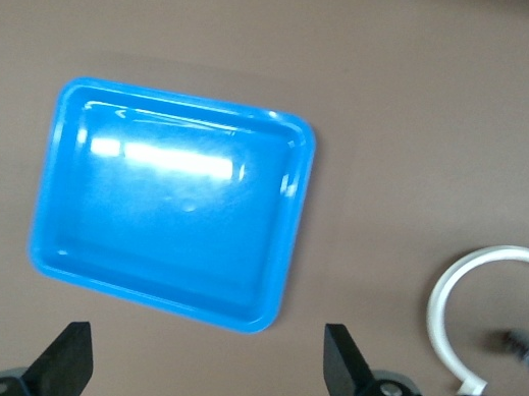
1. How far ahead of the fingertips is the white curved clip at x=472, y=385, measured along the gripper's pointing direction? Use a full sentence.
The fingertips would come level with the white curved clip at x=472, y=385 after a forward move of 25.6 centimeters.
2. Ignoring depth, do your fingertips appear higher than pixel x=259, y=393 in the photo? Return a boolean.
True.
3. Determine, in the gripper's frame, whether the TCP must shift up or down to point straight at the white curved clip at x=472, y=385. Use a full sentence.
In the gripper frame, the vertical direction toward the white curved clip at x=472, y=385 is down.
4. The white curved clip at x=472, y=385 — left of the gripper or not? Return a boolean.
False
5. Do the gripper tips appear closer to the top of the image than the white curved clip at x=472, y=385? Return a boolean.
True.
